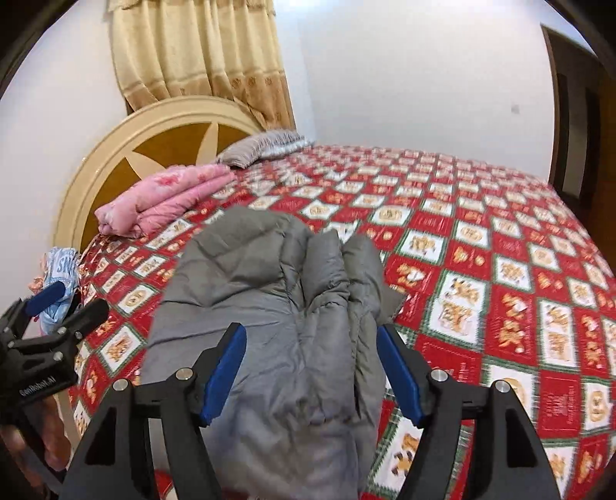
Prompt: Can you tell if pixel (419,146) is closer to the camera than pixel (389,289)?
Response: no

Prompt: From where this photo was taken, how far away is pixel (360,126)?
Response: roughly 1.99 m

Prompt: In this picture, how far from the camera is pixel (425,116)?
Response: roughly 1.61 m

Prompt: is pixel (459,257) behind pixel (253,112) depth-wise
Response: no

